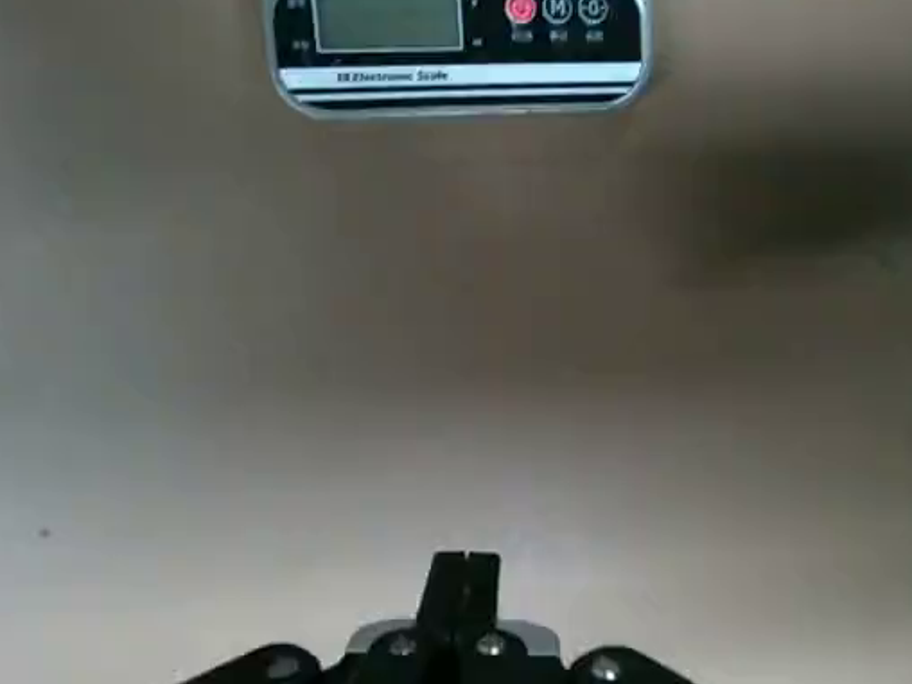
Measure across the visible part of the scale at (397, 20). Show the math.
Actual span ≈ 14.7 cm
Opposite edges: (266, 19), (648, 19)
Span in the image = 648 − 266 = 382 px
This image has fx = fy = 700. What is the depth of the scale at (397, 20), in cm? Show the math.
Distance = focal length × actual span ÷ span in the image = 700 × 14.7 ÷ 382 = 26.9 cm
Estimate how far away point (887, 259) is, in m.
0.339
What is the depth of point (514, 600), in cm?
33.2
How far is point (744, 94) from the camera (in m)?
0.311
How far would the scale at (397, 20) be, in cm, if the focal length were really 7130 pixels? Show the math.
Distance = focal length × actual span ÷ span in the image = 7130 × 14.7 ÷ 382 = 274.4 cm
